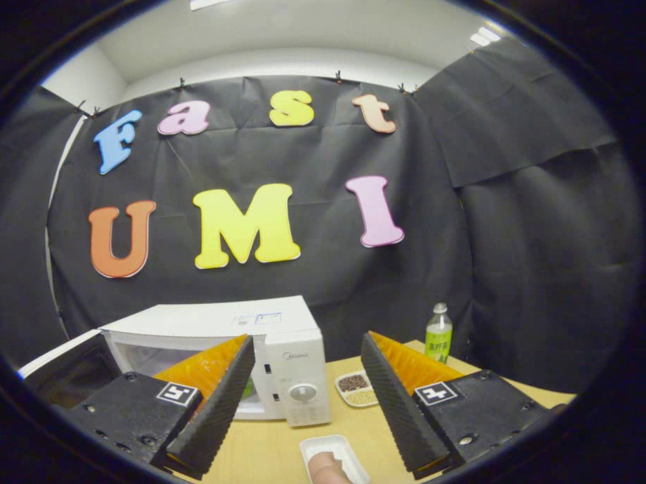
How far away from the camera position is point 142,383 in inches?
2.03

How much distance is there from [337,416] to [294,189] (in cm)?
76.2

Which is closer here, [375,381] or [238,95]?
[375,381]

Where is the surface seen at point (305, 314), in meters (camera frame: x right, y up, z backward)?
(-0.031, -0.155, -0.404)

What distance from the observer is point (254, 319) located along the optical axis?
375 millimetres

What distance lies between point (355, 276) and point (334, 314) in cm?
15.9

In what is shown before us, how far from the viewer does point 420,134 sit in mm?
903

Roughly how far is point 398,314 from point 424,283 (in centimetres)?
17.1

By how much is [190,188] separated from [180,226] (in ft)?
0.531

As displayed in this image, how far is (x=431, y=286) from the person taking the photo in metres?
0.805

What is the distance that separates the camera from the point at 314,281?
71.4 cm

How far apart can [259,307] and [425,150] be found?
3.274 ft

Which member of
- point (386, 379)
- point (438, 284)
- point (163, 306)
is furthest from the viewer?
point (438, 284)

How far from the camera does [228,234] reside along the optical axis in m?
0.683

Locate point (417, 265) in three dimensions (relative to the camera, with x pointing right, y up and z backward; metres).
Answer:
(0.366, -0.100, -0.803)

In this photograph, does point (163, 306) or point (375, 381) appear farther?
point (163, 306)

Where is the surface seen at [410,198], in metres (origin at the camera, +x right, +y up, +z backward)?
(0.355, 0.198, -0.838)

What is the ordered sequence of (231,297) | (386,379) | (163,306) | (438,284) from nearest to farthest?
(386,379) < (163,306) < (231,297) < (438,284)

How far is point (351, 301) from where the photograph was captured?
73.1 cm

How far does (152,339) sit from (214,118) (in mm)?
917

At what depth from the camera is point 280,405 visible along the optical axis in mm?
274

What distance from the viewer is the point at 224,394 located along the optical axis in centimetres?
7.2

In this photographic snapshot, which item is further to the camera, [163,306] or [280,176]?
[280,176]
